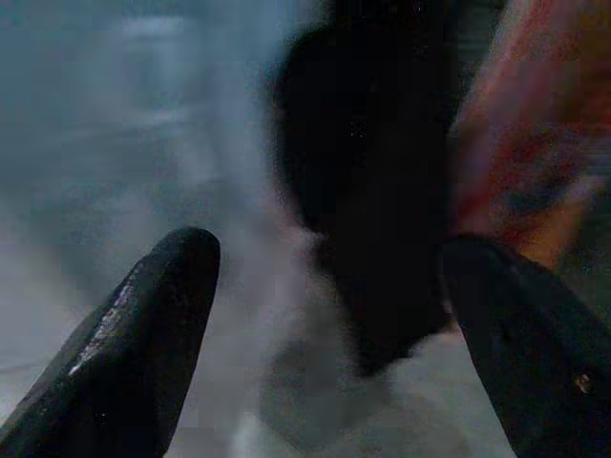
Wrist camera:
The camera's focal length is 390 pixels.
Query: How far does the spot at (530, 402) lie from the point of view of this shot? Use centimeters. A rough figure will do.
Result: Around 7 centimetres.
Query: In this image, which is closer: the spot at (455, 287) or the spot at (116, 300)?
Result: The spot at (116, 300).
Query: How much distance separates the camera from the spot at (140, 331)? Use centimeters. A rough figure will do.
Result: It's roughly 6 centimetres from the lens.
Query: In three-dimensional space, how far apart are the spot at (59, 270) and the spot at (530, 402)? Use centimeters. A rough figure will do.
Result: 23 centimetres
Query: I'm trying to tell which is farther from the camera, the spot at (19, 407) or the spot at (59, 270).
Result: The spot at (59, 270) is further away.
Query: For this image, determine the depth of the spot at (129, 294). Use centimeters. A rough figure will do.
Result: 7 centimetres or so.
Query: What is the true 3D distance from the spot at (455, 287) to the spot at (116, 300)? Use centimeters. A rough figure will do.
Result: The distance is about 7 centimetres.
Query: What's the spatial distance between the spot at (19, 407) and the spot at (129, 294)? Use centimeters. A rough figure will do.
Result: ~2 centimetres
